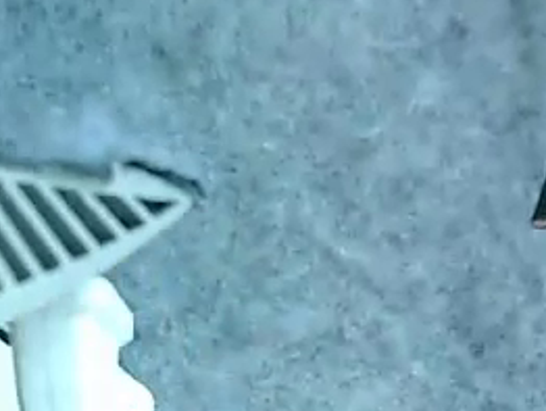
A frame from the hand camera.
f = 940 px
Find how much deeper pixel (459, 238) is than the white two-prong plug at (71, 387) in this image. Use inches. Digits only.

3.3

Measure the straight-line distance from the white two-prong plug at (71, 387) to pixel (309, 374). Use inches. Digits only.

3.2

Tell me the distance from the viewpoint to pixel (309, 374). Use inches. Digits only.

7.4

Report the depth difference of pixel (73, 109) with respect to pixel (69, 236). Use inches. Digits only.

3.5

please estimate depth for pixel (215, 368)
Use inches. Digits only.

7.3

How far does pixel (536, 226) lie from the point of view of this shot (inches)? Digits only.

7.3

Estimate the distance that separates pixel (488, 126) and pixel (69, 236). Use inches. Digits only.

4.9

